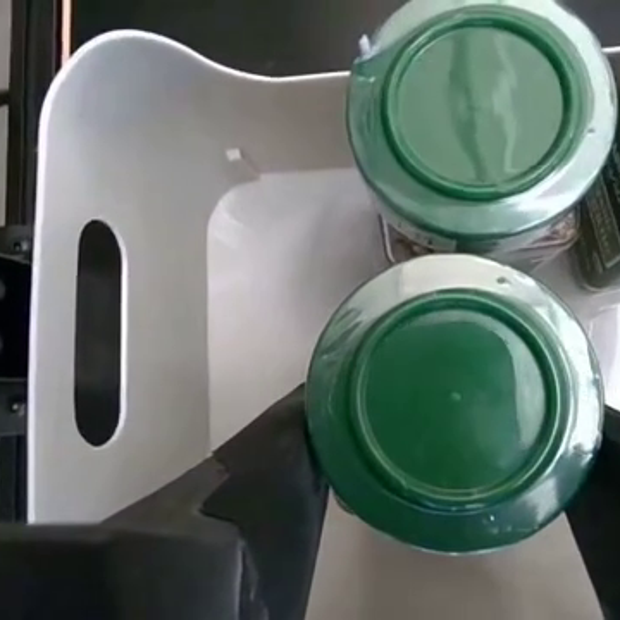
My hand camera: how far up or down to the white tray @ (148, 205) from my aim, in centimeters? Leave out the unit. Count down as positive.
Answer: -2.7
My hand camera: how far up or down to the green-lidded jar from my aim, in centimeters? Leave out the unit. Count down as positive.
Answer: -1.5
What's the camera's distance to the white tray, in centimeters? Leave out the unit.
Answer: 16.7
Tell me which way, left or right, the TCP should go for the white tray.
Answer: left
